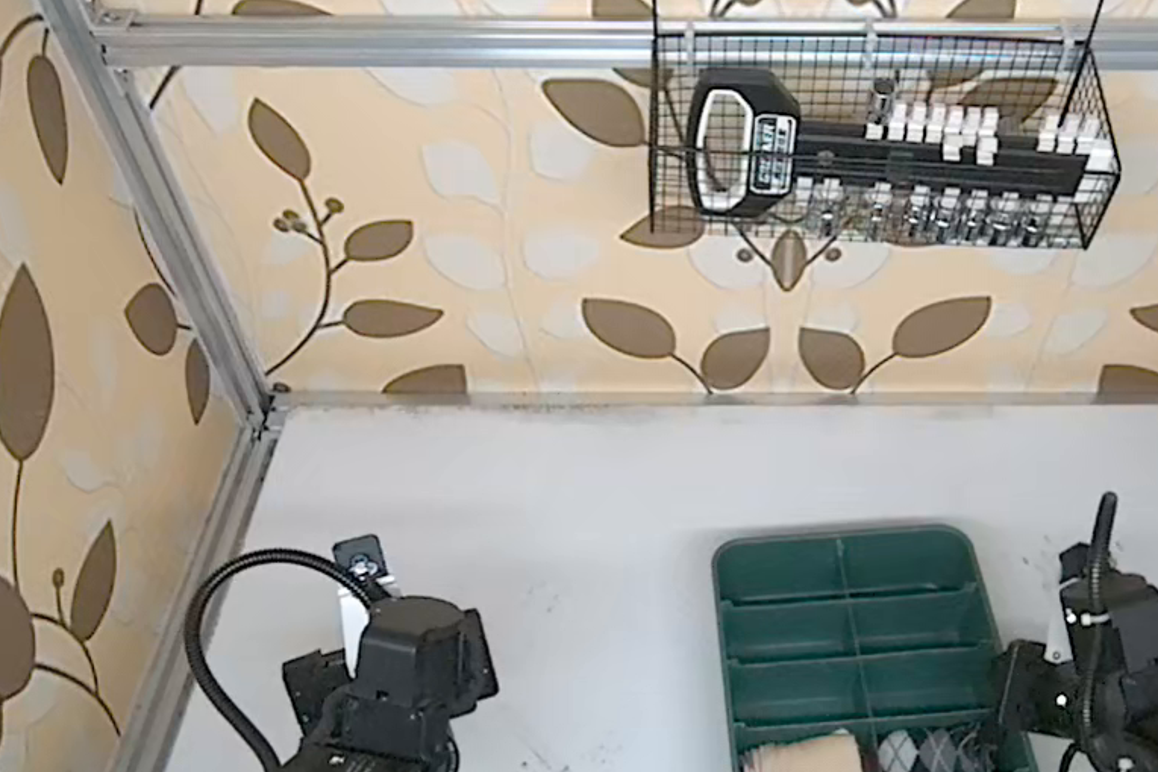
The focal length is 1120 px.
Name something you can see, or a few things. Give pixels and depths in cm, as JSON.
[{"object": "black socket set holder", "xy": [751, 144], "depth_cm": 84.9}]
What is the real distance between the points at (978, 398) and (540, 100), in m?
0.563
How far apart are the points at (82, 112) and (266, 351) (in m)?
0.318
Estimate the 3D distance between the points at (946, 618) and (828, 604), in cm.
11.9
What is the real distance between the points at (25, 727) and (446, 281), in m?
0.556
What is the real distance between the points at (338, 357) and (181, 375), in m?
0.159
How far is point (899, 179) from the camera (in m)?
0.867
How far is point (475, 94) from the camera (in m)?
0.989
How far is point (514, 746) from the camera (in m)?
0.969
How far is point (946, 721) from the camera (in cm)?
90.7
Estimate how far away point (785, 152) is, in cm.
85.3
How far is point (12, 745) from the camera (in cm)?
86.3
